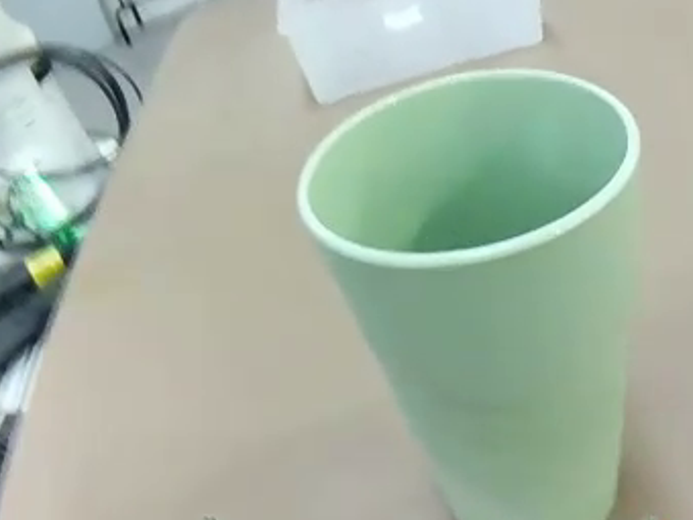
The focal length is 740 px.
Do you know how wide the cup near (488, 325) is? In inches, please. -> 2.9 inches
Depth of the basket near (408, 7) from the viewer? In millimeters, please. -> 513 millimeters
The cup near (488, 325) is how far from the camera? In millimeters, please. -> 168 millimeters
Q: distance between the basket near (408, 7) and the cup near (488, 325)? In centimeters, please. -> 42.0 centimeters
